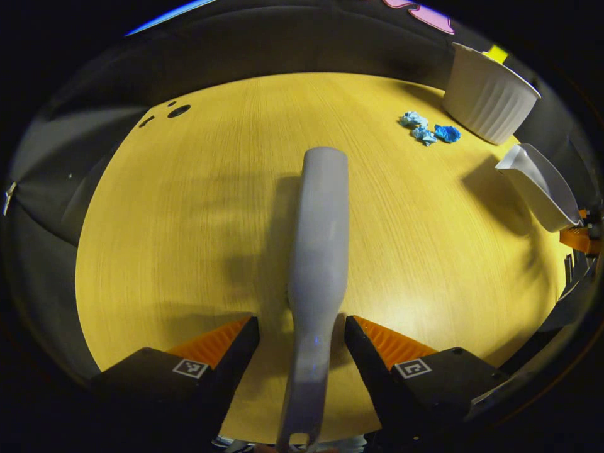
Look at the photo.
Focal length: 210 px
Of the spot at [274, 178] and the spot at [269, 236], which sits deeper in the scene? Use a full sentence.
When the spot at [274, 178] and the spot at [269, 236] are compared by camera distance, the farther is the spot at [274, 178].
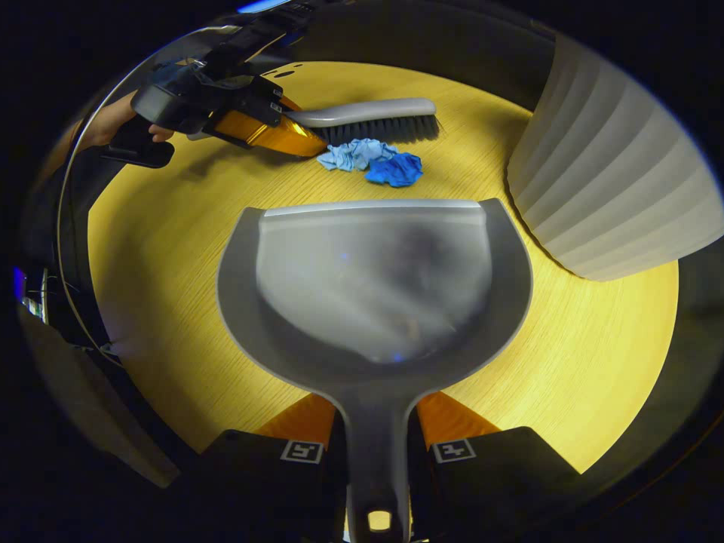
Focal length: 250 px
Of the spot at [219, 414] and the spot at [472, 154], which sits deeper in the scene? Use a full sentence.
When the spot at [219, 414] and the spot at [472, 154] are compared by camera distance, the farther is the spot at [472, 154].
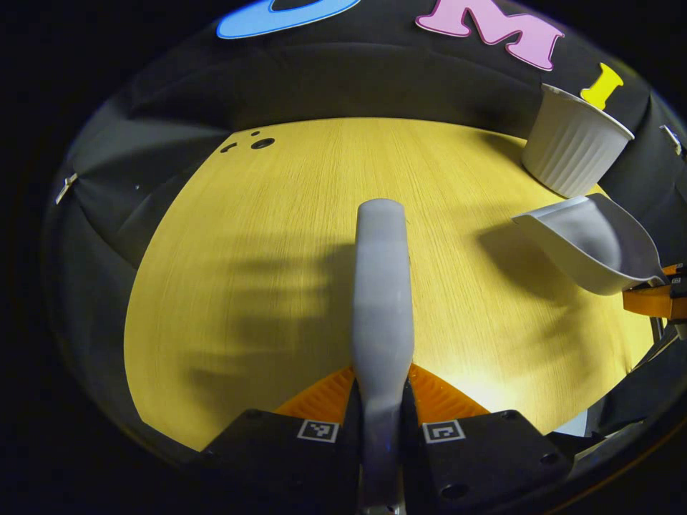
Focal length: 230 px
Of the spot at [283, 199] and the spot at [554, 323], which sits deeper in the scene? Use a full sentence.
When the spot at [283, 199] and the spot at [554, 323] are compared by camera distance, the farther is the spot at [283, 199].
